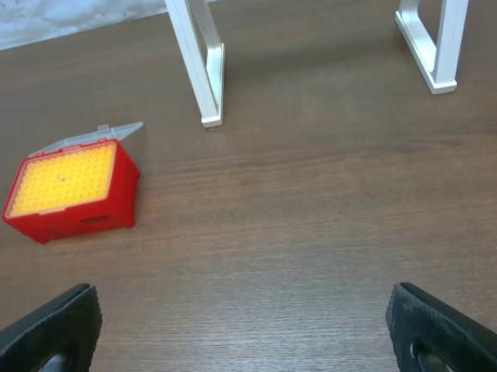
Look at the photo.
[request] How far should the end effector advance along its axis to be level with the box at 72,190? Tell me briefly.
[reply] 24.9cm ahead.
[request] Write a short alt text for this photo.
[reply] Wooden surface seen from a gripper camera
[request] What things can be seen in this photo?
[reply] A red box with a yellow top and an open clear lid, parts of a white frame, and two dark gripper fingers, all over a brown wooden surface.
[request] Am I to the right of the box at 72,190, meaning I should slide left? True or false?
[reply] True.
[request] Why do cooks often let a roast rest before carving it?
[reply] Resting helps the meat hold on to more of its juices when it is cut.
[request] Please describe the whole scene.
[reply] The camera looks down on a brown wood-grain surface, with a red and yellow box with an open clear lid on the left. White supports stand at the top, and a pale patch shows in the upper left corner. Dark gripper fingers reach in from the lower left and lower right corners.
